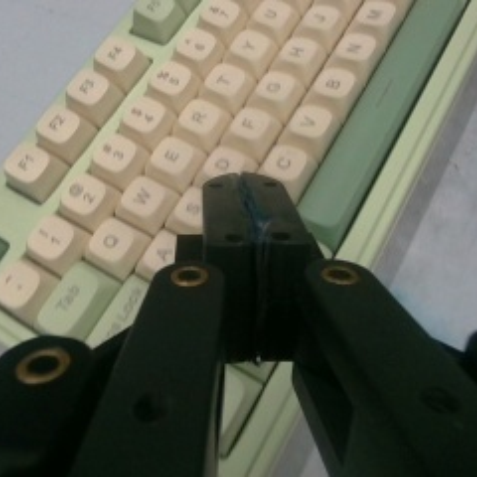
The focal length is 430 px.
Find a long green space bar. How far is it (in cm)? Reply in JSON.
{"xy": [380, 110], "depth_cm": 15.0}
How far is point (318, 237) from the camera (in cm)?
13.8
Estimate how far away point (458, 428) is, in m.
0.048
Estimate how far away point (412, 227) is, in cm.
16.0
